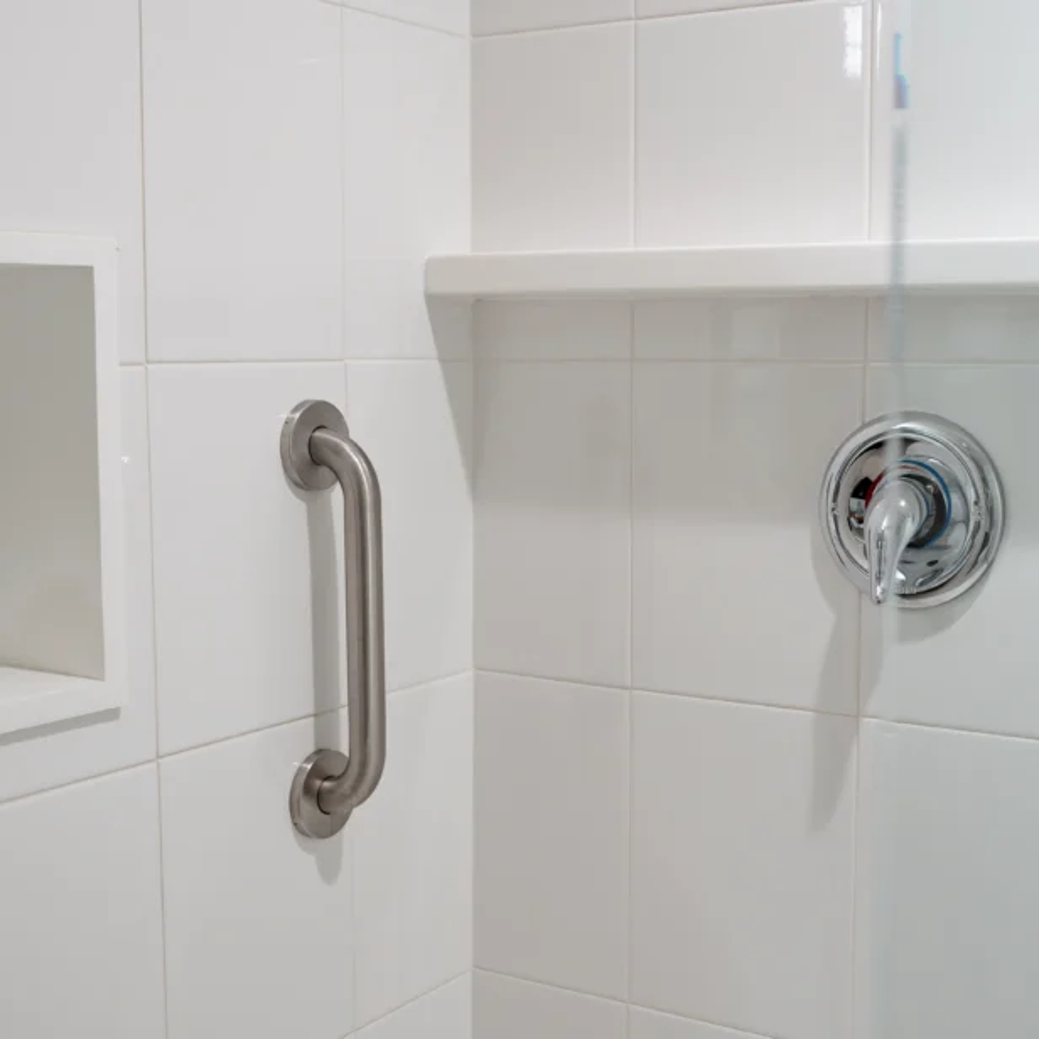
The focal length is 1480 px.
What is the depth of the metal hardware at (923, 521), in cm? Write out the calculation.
Edges: (912, 411), (912, 608)
Physical span ≈ 11.9 cm
Span in pixels = 608 - 411 = 197 px
Depth = focal length · physical span / span in pixels = 1480 · 11.9 / 197 = 89.4 cm
